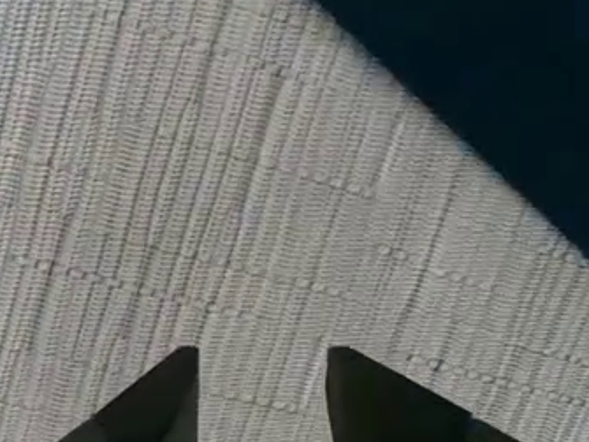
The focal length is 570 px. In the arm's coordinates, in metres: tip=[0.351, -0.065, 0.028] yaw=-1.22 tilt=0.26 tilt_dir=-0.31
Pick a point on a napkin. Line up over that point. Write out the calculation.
Napkin: at (561, 97)
Spot straight below the gripper: (230, 330)
Gap right in the image ≈ 0.086 m
Gap up in the image ≈ 0.059 m
Image right, in the arm's axes = (cos(yaw), sin(yaw)) = (cos(-1.22), sin(-1.22)) = (0.344, -0.939)
Image up, in the arm's axes = (-sin(yaw), cos(yaw)) = (0.939, 0.344)
Move = gap right × image right + gap up × image up = 0.086 × (0.344, -0.939) + 0.059 × (0.939, 0.344) = (0.085, -0.060) m
New position = tip + move = (0.351, -0.065) + (0.085, -0.060) = (0.436, -0.125) m
Distance to move = √(0.085² + (-0.060)²) = 0.104 m
Lined up before moving (within 0.02 m)? 0.104 ≥ 0.02, so no
